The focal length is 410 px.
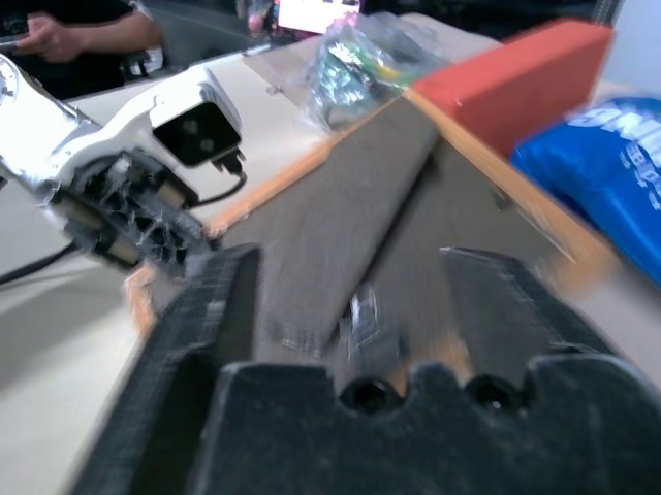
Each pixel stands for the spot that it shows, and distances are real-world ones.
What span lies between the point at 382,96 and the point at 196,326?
1.342ft

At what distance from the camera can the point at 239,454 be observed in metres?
0.052

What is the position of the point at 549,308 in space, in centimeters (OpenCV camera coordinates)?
(4.0, 1.1, 7.2)

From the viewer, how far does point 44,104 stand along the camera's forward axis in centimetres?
23.1

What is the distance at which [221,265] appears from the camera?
0.089 m

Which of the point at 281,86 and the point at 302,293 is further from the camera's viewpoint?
the point at 281,86

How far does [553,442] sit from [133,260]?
0.646 ft

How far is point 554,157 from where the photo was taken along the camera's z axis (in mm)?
283

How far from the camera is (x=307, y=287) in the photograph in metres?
0.188

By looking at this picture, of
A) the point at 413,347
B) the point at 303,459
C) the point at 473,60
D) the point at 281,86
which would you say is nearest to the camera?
the point at 303,459

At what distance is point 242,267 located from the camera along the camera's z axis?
90mm

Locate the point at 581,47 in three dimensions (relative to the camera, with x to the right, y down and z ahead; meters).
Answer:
(0.231, -0.180, 0.363)

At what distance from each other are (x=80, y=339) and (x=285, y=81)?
0.484 m

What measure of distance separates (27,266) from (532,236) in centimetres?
39.3

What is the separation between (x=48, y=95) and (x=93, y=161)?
0.261 ft

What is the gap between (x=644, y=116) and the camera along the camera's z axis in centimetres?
27.7

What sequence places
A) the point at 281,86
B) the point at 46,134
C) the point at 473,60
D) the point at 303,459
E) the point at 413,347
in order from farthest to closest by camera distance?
the point at 281,86, the point at 473,60, the point at 46,134, the point at 413,347, the point at 303,459

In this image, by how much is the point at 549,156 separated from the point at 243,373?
0.295 m

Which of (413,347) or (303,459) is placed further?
(413,347)

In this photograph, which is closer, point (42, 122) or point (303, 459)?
point (303, 459)

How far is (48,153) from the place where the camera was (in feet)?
0.716

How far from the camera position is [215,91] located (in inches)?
8.49

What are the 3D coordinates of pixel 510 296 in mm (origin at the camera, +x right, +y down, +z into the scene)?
(36, 10, 79)
